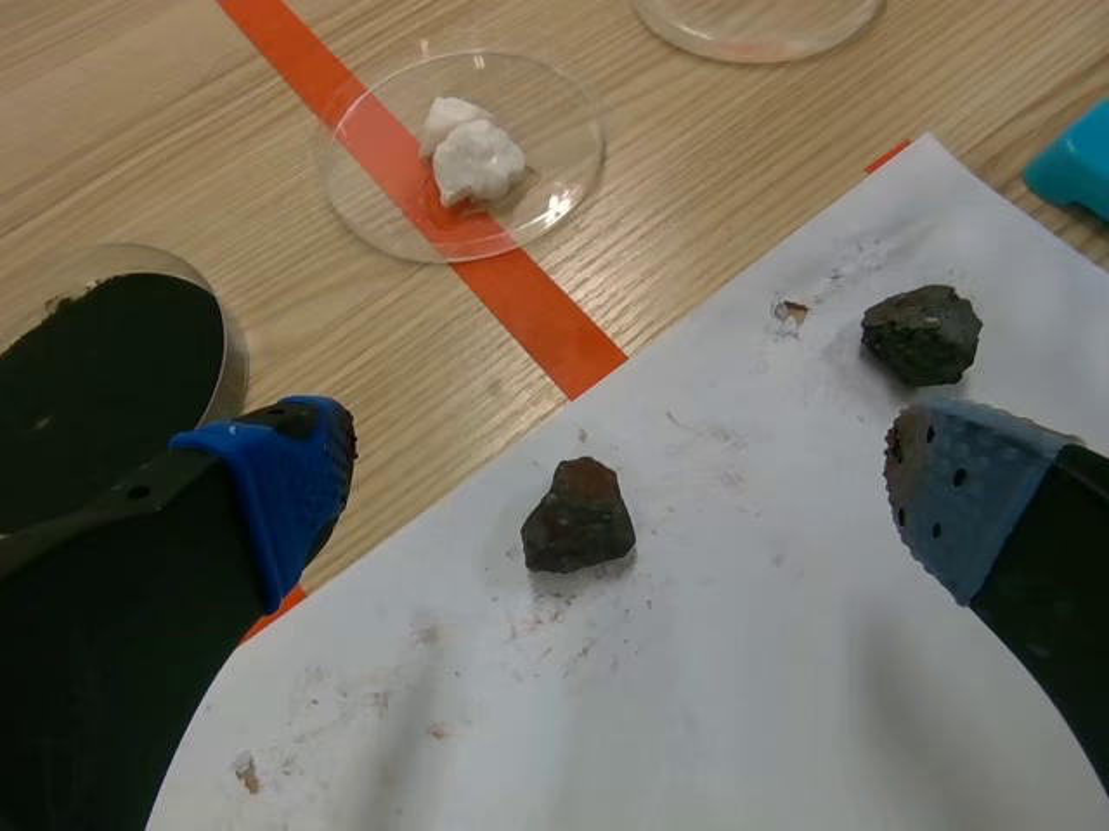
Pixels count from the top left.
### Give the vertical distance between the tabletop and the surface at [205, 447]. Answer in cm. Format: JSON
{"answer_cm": 8.7}

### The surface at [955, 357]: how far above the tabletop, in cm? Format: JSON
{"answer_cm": 1.5}

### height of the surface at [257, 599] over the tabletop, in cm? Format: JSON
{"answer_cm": 7.2}

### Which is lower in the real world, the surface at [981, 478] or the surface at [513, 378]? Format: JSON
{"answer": "surface at [513, 378]"}

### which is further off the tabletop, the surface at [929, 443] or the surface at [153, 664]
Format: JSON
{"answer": "surface at [153, 664]"}

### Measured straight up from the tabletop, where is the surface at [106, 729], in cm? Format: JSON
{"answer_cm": 9.3}

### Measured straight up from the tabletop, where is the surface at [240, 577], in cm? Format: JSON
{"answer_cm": 7.8}

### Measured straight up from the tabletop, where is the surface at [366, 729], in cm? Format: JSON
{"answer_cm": 0.0}

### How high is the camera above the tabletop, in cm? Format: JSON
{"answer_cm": 16.0}

